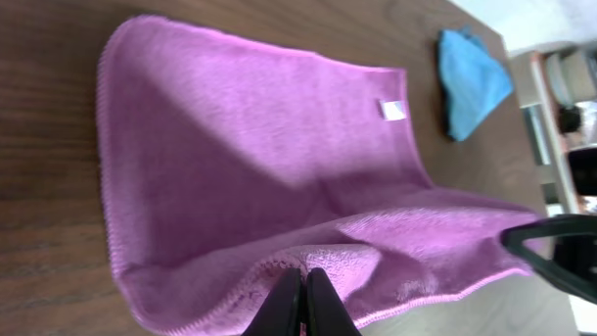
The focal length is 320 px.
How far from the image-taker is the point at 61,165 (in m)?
0.155

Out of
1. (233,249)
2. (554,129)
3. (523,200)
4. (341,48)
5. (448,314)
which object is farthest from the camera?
(554,129)

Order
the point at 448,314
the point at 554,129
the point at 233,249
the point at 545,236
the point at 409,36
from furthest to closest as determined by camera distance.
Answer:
the point at 554,129
the point at 409,36
the point at 448,314
the point at 545,236
the point at 233,249

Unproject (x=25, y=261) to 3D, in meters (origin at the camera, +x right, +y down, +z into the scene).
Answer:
(-0.120, 0.041, 0.139)

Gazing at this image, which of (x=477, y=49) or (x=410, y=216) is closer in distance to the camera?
(x=410, y=216)

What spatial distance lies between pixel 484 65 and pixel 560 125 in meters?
0.744

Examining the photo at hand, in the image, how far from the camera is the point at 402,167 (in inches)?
13.43

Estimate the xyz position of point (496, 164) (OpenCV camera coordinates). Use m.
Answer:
(0.360, -0.007, 0.570)

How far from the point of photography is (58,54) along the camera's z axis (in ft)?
0.536

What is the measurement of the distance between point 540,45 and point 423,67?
0.773 meters

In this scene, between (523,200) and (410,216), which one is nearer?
(410,216)

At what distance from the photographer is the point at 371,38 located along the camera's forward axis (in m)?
0.368

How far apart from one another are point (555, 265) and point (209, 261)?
26.0 cm

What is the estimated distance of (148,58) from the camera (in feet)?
0.607

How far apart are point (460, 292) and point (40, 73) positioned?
11.46 inches

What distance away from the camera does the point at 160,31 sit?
0.625ft

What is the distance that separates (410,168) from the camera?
34.6cm

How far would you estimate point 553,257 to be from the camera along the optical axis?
0.254 metres

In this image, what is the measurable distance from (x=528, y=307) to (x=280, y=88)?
585 millimetres

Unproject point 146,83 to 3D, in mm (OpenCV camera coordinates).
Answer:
(-88, -49, 184)

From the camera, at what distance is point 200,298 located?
14.5cm

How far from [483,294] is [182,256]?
1.402ft

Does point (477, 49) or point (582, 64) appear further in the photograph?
point (582, 64)
